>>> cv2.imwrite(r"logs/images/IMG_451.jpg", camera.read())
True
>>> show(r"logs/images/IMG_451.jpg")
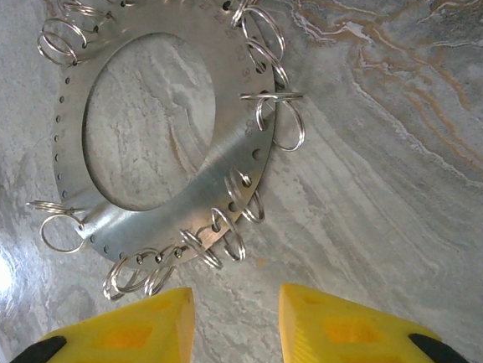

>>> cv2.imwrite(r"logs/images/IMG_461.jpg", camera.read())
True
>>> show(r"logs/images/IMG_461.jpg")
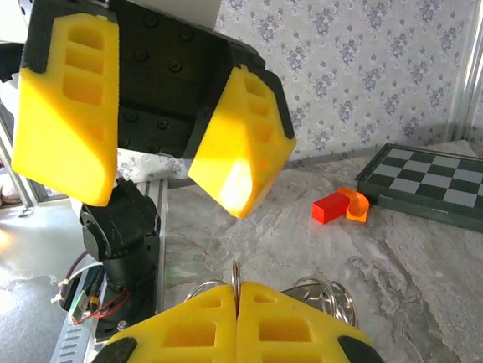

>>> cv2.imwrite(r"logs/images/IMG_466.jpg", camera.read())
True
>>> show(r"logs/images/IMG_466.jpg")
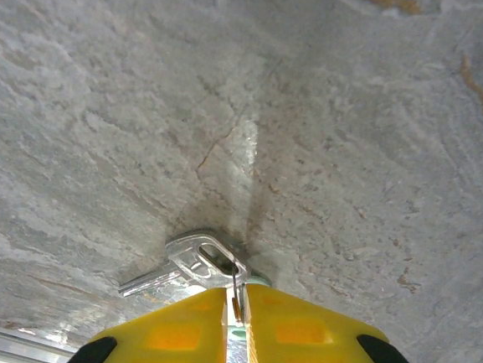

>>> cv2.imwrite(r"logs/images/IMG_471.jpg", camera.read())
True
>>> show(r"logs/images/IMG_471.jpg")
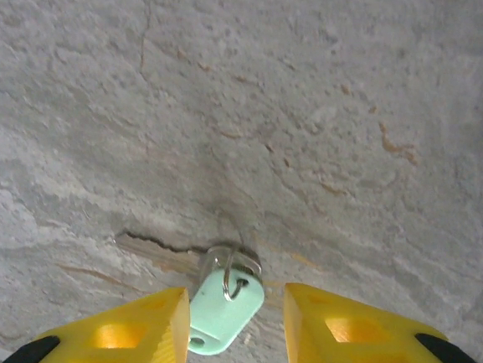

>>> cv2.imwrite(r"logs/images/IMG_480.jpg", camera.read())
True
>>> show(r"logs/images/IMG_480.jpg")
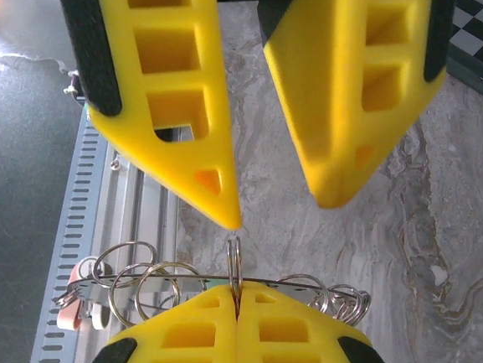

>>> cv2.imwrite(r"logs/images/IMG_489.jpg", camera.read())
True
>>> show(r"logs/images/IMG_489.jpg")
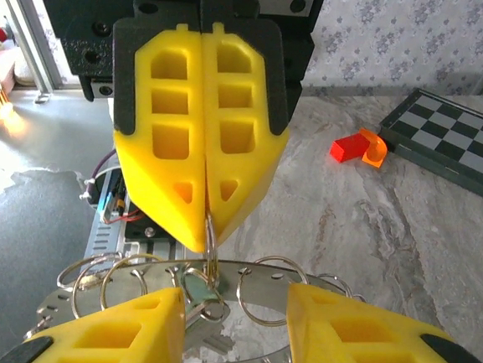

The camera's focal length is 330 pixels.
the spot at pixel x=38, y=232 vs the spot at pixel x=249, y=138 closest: spot at pixel x=249, y=138
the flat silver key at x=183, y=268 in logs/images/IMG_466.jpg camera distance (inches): 4.1
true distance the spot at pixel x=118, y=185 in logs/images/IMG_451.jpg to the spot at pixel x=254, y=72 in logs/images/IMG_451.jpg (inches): 3.5
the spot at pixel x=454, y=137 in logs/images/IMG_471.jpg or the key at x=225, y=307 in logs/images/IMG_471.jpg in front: spot at pixel x=454, y=137 in logs/images/IMG_471.jpg
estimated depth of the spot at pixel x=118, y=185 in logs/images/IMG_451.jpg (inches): 6.5
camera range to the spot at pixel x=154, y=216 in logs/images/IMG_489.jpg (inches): 4.1
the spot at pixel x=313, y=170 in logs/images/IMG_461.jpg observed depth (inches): 28.4
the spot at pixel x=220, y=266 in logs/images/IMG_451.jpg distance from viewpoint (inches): 5.3
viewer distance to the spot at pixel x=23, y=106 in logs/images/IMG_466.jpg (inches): 2.6
